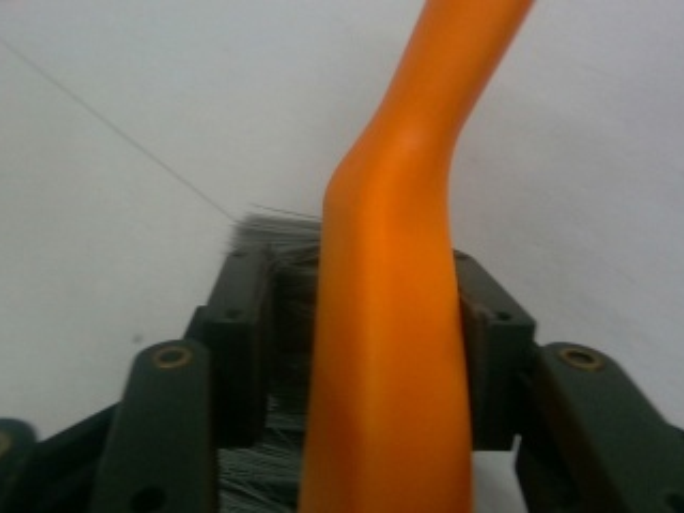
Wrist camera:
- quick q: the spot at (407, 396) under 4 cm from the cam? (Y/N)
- N
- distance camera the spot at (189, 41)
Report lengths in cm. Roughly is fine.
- Maybe 18 cm.
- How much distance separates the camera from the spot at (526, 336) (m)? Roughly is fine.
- That's 0.07 m.
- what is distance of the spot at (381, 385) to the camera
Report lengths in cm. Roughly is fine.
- I'd estimate 7 cm.
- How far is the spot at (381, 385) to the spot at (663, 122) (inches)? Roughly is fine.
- I'd say 5 in.
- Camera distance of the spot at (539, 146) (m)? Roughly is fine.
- Somewhere near 0.15 m.
